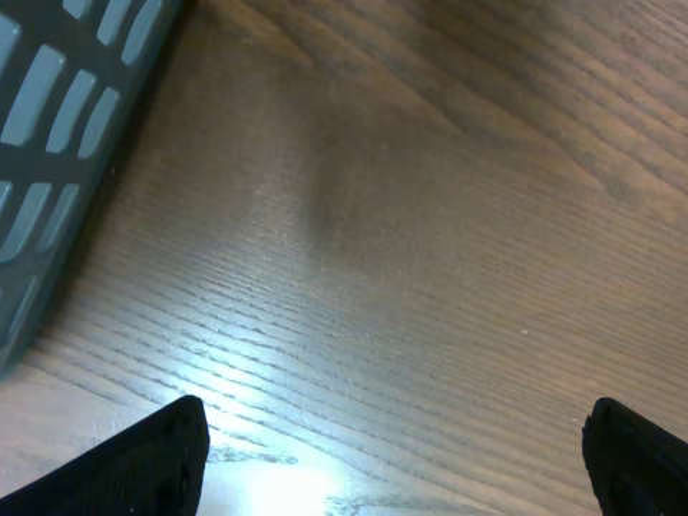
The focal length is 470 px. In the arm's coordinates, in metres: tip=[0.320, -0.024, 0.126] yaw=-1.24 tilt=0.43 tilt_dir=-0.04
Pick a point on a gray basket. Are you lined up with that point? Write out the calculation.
Gray basket: at (43, 62)
Where the gripper would land: (344, 311)
Error right in the image ≈ -0.082 m
Error up in the image ≈ 0.080 m
Image right, in the arm's axes = (cos(yaw), sin(yaw)) = (cos(-1.24), sin(-1.24)) = (0.325, -0.946)
Image up, in the arm's axes = (-sin(yaw), cos(yaw)) = (0.946, 0.325)
Move = error right · image right + error up · image up = -0.082 · (0.325, -0.946) + 0.080 · (0.946, 0.325) = (0.049, 0.104) m
Target = tip + move = (0.320, -0.024) + (0.049, 0.104) = (0.369, 0.080) m
Distance to move = √(0.049² + 0.104²) = 0.115 m
Lined up (within 0.02 m)? 0.115 ≥ 0.02, so no
